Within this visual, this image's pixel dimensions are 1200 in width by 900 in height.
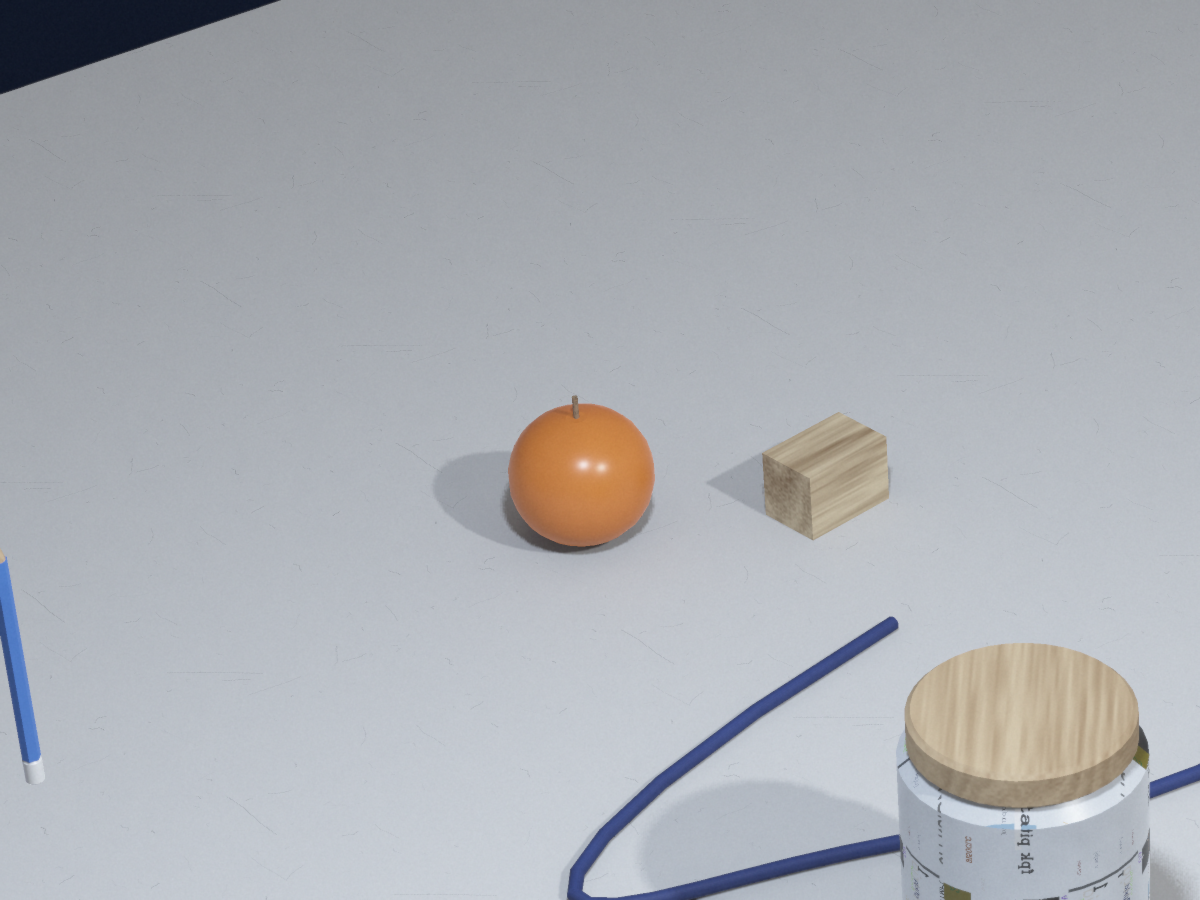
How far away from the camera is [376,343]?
199.1 cm

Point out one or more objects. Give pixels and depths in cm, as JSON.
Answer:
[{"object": "block", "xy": [825, 475], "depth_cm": 181.5}]

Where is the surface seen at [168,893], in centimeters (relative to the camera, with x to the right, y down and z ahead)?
(-16.5, 17.0, 165.1)

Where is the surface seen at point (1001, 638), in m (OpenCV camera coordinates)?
(0.163, 0.077, 1.755)

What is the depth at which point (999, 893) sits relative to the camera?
149.7cm

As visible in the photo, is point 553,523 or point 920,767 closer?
point 920,767

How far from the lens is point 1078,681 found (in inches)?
59.74

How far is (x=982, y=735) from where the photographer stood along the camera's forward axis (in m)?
1.50

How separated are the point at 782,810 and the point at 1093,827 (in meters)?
0.21

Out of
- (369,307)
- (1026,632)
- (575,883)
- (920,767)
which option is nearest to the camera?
(920,767)

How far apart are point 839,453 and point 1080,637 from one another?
0.14 meters

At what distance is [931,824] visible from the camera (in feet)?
4.92

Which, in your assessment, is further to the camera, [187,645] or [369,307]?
[369,307]

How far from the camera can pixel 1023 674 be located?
1523 millimetres

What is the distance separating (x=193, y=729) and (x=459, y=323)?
0.33 metres

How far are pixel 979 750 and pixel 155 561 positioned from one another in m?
0.49

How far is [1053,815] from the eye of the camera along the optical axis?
148.2cm

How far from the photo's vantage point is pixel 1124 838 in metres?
1.50
